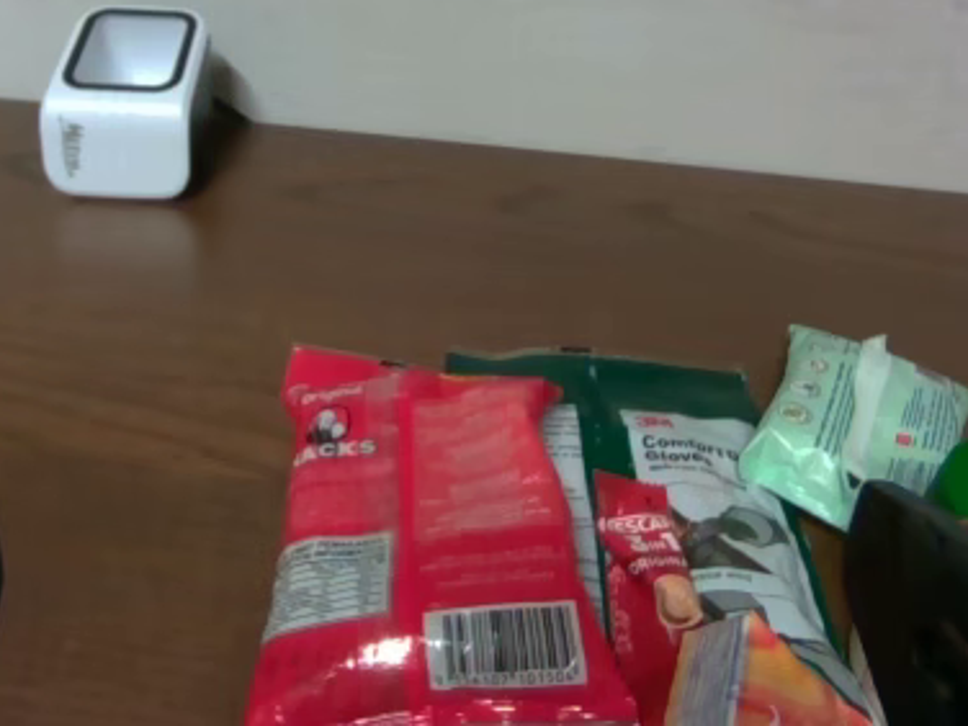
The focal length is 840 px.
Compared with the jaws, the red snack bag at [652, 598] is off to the right.
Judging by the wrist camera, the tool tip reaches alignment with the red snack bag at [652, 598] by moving down.
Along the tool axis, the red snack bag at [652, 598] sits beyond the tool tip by 4.9 inches.
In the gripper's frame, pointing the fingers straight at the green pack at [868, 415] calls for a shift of 7.3 inches to the right and 5.1 inches down.
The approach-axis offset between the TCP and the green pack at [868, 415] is 8.4 inches.
